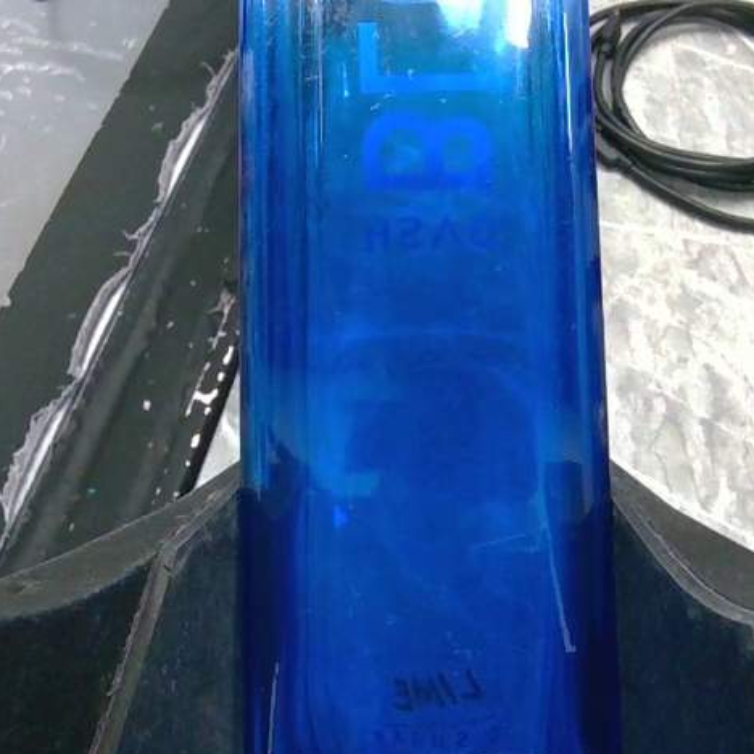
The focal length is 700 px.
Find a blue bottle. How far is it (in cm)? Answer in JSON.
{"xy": [426, 524], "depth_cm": 10.8}
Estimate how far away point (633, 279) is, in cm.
34.0
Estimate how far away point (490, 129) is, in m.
0.116
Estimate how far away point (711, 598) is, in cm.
7.8
